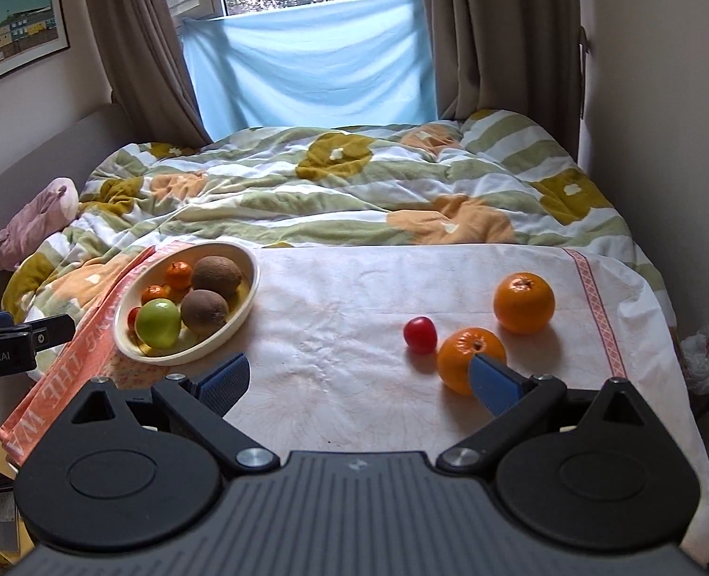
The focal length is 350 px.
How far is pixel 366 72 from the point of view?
1.330 metres

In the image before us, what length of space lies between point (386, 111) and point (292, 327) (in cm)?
136.7

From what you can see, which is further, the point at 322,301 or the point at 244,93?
the point at 244,93

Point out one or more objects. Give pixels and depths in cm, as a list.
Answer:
- orange (459, 354): 26.4 cm

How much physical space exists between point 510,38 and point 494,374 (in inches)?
51.17

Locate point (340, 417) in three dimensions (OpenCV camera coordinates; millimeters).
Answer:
(-12, 109, 282)

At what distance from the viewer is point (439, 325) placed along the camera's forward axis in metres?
0.340

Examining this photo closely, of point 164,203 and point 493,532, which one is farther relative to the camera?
point 164,203

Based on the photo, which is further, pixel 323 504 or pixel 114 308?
pixel 114 308

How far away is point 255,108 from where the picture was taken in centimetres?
149.5

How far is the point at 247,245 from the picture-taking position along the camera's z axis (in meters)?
0.837

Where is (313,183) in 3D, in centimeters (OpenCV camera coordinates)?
(-11.8, -30.2, 98.2)

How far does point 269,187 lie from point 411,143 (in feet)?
1.559

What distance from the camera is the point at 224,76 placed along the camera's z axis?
1389 millimetres

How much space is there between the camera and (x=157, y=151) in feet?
4.340

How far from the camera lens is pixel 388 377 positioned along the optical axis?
0.306 metres

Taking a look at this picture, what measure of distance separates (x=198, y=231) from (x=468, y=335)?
34.19 inches

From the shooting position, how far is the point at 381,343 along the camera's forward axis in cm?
33.4
